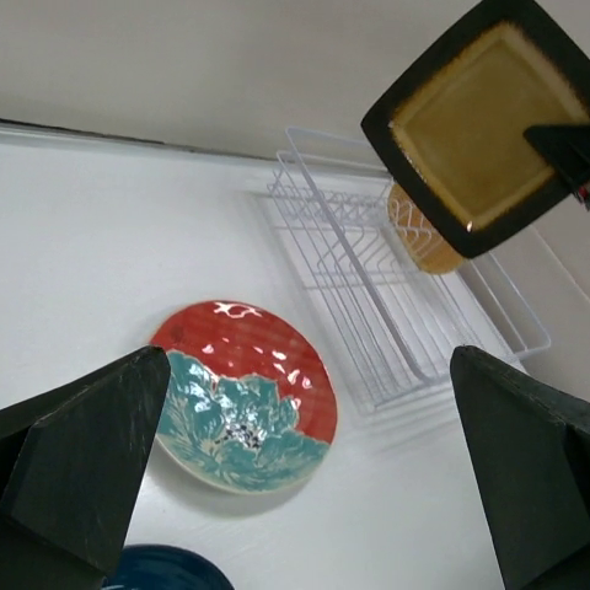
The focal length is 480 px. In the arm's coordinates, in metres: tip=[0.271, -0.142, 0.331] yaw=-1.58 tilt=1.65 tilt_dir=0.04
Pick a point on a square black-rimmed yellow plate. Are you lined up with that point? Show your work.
Square black-rimmed yellow plate: at (504, 73)
Where the gripper would land, going straight down: (106, 588)
Gap right in the picture ≈ 0.185 m
Gap up in the picture ≈ 0.393 m
Picture right, in the arm's axes = (cos(yaw), sin(yaw)) = (cos(-1.58), sin(-1.58)) = (-0.009, -1.000)
Picture up, in the arm's axes = (-sin(yaw), cos(yaw)) = (1.000, -0.009)
Move = gap right × picture right + gap up × picture up = 0.185 × (-0.009, -1.000) + 0.393 × (1.000, -0.009) = (0.391, -0.189) m
Goal = tip + move = (0.271, -0.142) + (0.391, -0.189) = (0.662, -0.331) m
Length of the move = √(0.391² + (-0.189)²) = 0.434 m
Lined up (within 0.02 m)? 0.434 ≥ 0.02, so no
